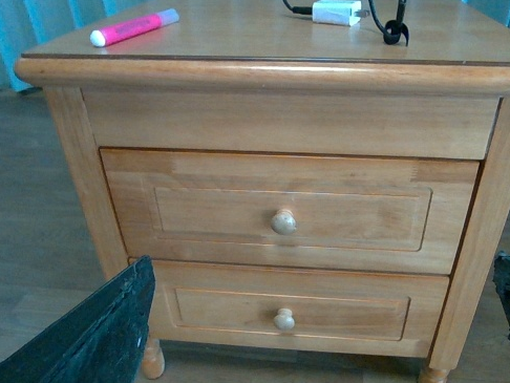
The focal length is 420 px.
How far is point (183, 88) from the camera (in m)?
0.349
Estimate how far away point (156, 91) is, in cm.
35.3
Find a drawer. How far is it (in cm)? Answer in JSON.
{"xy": [242, 209], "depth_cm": 42.2}
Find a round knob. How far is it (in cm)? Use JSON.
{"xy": [284, 225], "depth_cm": 41.4}
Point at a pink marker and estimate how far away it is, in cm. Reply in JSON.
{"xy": [107, 36], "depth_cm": 36.1}
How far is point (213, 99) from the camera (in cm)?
35.5
